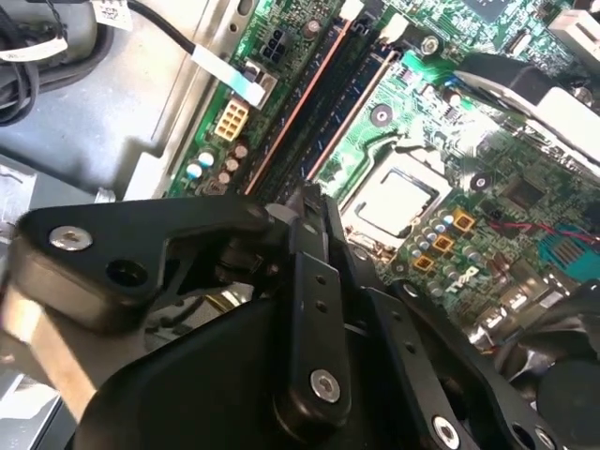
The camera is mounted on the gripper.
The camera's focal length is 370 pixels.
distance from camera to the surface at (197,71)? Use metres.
roughly 0.194 m

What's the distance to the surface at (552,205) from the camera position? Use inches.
roughly 9.0 in

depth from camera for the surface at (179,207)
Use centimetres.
roughly 9.4 cm

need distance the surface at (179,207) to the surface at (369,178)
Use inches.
roughly 5.5 in

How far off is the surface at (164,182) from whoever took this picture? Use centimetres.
roughly 22.1 cm

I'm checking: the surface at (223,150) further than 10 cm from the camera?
yep

